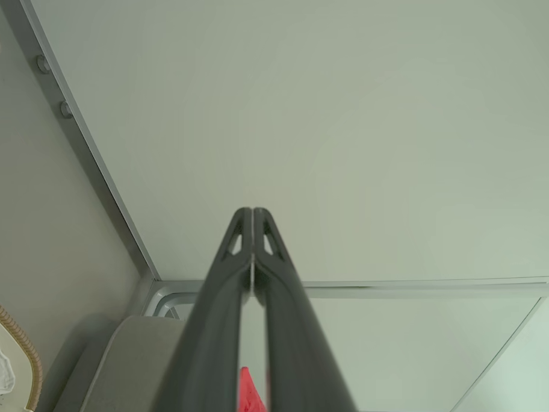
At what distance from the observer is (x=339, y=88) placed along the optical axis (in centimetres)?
53.3

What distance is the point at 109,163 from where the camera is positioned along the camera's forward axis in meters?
0.637

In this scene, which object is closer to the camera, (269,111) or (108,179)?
(269,111)

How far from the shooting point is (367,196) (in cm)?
67.8

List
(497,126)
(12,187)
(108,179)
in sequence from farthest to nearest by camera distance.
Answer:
(108,179)
(497,126)
(12,187)

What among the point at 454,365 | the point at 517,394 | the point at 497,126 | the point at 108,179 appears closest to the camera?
the point at 497,126

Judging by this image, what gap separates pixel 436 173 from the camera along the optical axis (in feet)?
2.054

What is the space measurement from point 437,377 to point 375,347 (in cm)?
33.5

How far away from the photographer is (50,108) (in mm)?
575

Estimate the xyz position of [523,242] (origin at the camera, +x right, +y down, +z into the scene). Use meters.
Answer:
(0.589, 0.086, 0.733)

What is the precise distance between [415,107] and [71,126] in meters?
0.735

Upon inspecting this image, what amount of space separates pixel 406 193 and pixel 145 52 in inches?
23.46

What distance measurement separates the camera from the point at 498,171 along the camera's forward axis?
61.3cm

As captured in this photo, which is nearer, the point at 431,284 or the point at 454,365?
the point at 431,284

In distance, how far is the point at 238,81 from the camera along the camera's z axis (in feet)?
1.730

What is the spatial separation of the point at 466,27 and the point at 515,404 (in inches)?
60.25

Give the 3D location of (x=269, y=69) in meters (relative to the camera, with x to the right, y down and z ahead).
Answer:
(-0.008, -0.243, 0.514)

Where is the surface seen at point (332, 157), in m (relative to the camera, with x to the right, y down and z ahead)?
(0.121, -0.102, 0.622)

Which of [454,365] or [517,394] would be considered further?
[517,394]

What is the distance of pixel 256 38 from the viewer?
483mm

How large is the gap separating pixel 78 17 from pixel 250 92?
325 mm

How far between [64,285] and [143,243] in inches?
9.01

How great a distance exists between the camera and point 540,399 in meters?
1.224
